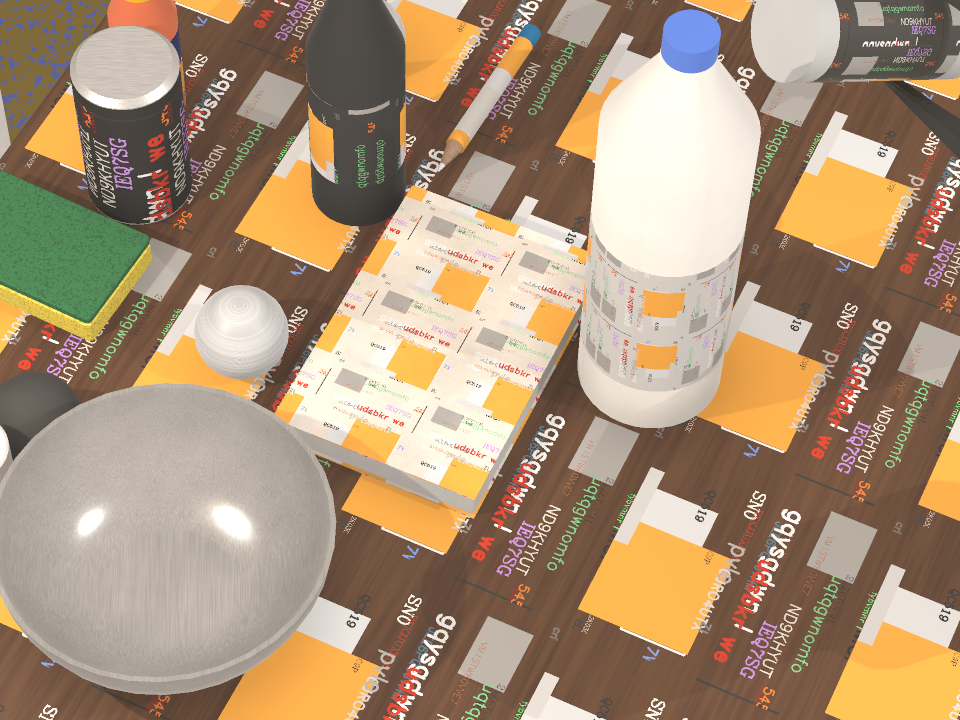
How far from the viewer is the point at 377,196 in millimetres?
1718

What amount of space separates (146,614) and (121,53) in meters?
0.34

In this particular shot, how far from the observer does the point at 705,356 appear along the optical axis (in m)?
1.61

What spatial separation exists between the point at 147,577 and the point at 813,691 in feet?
1.27

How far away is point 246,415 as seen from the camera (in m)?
1.58

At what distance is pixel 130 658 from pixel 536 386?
296 millimetres

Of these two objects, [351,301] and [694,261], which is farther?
[351,301]

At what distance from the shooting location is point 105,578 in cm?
158.7

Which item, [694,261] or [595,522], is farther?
[595,522]

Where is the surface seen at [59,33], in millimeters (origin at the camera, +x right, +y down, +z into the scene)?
(-419, -325, 2737)

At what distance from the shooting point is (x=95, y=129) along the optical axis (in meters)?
1.66

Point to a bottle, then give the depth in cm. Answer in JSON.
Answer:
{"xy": [666, 230], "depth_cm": 149.5}

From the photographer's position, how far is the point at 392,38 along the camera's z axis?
5.327 ft

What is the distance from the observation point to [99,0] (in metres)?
2.76

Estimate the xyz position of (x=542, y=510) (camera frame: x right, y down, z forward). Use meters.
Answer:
(0.037, 0.089, 1.623)

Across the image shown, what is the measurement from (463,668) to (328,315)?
259 mm

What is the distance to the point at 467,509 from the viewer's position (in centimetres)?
161.8

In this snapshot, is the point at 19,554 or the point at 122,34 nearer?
the point at 19,554

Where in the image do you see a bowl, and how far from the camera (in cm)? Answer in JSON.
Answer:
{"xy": [164, 537], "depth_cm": 160.3}
